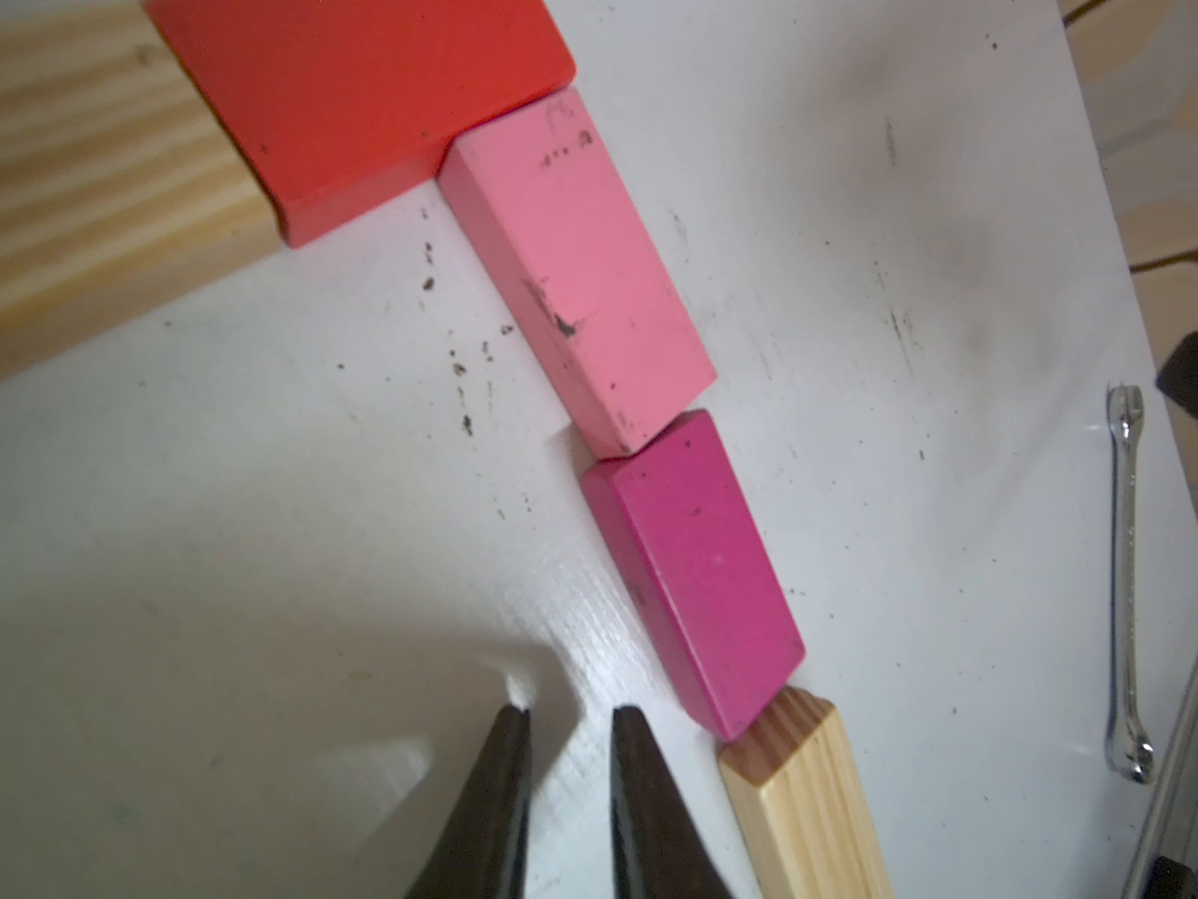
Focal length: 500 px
[INFO] the wood block at (x=59, y=192) or the longer wooden block at (x=788, y=769) farther away: the longer wooden block
[INFO] object width the pink block at (x=528, y=179): 3 cm
[INFO] the pink block at (x=528, y=179) distance from lens: 9 cm
